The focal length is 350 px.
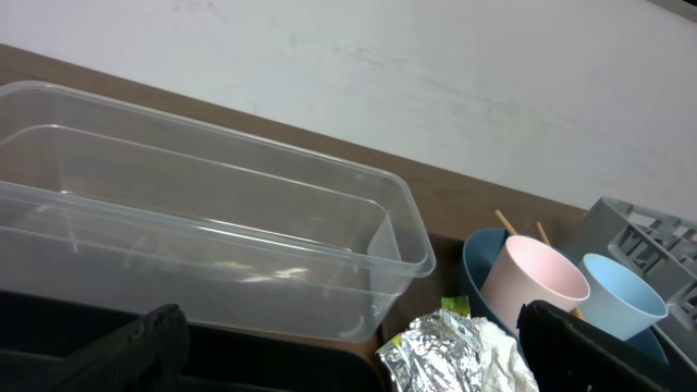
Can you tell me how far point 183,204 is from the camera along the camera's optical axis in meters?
0.338

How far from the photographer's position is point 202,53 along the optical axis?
534 millimetres

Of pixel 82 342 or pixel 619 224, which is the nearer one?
pixel 82 342

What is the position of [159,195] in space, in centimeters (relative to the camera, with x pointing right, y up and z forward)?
(-18.0, 0.1, 33.1)

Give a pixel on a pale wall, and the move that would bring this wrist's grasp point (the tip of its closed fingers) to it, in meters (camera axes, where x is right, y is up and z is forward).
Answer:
(437, 65), offset (0.137, 0.242, 0.466)

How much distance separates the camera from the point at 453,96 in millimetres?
590

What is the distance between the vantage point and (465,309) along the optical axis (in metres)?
0.326

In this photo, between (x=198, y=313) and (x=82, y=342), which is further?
(x=198, y=313)

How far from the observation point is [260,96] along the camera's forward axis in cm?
57.4

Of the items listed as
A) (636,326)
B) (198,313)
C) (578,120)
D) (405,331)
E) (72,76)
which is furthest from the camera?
(578,120)

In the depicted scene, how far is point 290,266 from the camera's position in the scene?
0.225 meters

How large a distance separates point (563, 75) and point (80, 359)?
2.276 feet

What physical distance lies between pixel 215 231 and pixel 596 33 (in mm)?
638

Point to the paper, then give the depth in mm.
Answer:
(457, 354), 262 mm

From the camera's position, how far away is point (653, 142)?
2.162 feet

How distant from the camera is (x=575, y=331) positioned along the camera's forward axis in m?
0.074

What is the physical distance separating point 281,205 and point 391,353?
169mm

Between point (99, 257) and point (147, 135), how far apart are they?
0.126 meters

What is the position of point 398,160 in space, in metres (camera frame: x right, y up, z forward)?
(0.082, 0.064, 0.627)
